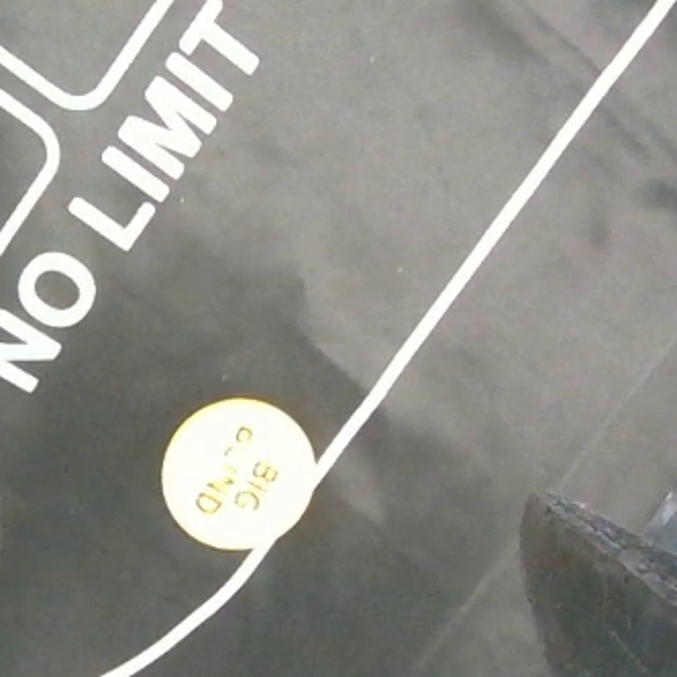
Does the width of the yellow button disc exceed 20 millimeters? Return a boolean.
True
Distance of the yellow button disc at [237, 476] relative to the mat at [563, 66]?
About 169 millimeters.
